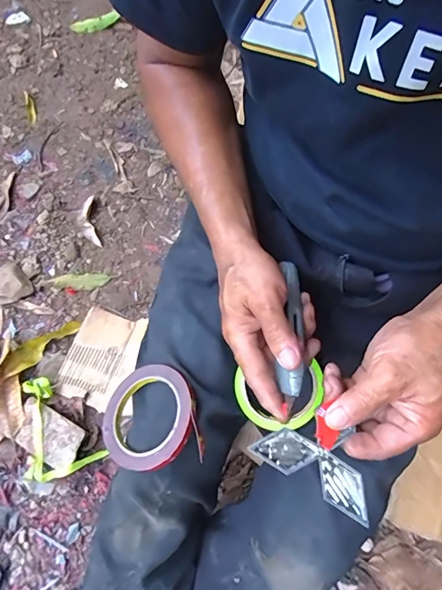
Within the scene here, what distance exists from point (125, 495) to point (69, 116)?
33.86 inches

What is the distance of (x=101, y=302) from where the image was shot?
78.0 cm

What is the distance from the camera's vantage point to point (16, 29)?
1.03 metres

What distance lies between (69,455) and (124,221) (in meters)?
0.46

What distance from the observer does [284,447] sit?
0.30m

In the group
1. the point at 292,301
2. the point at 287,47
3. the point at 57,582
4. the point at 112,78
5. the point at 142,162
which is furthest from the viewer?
the point at 112,78

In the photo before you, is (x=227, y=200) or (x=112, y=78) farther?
(x=112, y=78)

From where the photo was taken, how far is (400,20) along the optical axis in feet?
0.68

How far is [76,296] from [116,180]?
10.98 inches

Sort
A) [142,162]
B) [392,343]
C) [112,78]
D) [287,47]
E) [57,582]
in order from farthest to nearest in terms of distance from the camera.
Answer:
[112,78], [142,162], [57,582], [392,343], [287,47]

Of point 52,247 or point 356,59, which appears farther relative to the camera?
point 52,247

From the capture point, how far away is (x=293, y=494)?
1.308 feet

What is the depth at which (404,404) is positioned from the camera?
29.5cm

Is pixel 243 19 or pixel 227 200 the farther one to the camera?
pixel 227 200

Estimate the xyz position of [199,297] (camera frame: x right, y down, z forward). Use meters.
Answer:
(-0.024, 0.003, 0.445)

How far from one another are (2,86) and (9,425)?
79.6cm

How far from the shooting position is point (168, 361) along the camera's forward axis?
17.60 inches

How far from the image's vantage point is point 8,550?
0.63 m

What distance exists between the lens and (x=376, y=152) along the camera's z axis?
280mm

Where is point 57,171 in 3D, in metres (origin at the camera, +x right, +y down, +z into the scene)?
(-0.361, -0.272, 0.892)

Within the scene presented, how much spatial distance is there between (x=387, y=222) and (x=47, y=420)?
0.61m

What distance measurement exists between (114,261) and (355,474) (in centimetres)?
63.8

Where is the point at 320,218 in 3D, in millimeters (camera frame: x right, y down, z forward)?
(92, -71, 373)
